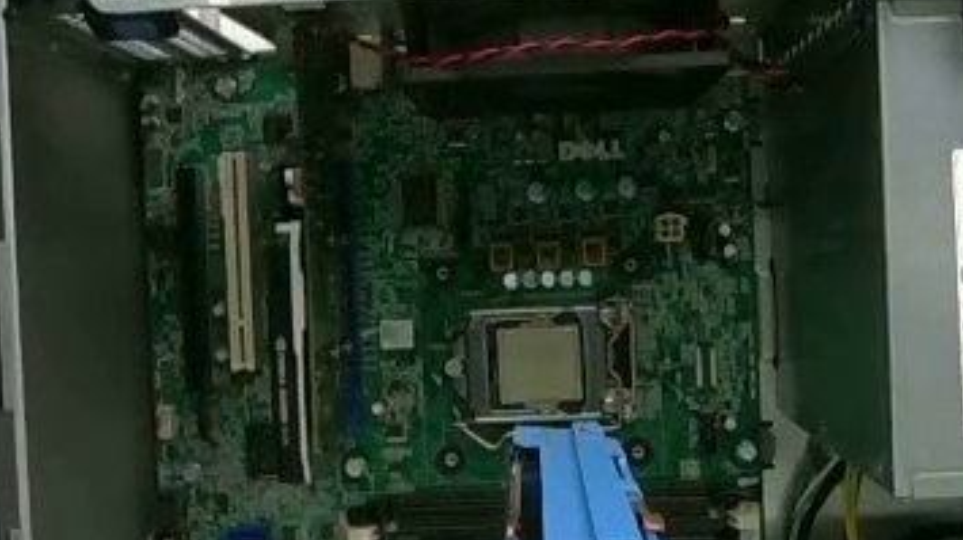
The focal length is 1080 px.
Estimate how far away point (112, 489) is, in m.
0.38
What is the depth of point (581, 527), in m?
0.18
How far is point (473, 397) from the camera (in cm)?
42.4
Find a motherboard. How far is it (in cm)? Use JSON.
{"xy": [394, 286], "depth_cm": 43.0}
